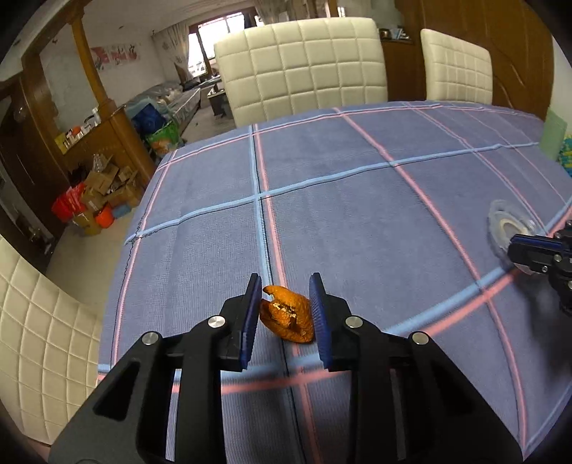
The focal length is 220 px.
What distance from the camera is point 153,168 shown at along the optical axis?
6.153 feet

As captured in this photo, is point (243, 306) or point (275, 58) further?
point (275, 58)

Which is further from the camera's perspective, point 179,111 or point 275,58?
point 179,111

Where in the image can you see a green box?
(553,136)

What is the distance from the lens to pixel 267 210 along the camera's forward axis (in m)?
0.208

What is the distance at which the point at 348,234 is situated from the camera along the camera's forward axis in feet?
0.567

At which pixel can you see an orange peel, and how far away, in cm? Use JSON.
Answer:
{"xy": [286, 316], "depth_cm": 11.5}

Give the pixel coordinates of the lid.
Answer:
[504,221]

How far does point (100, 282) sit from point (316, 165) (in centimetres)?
183.4

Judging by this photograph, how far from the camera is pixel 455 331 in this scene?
10.3cm

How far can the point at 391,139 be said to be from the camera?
257 millimetres

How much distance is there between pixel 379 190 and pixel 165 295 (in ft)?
0.723

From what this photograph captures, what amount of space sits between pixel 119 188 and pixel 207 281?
2080 millimetres

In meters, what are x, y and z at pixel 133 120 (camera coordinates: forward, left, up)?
(1.763, 1.656, 1.196)

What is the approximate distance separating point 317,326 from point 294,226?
0.111 m

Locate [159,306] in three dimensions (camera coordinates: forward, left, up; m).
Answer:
(0.159, 0.108, -0.066)

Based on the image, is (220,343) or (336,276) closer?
(220,343)

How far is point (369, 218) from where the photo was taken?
17.9 cm

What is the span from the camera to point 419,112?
313 mm

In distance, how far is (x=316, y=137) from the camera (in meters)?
0.288
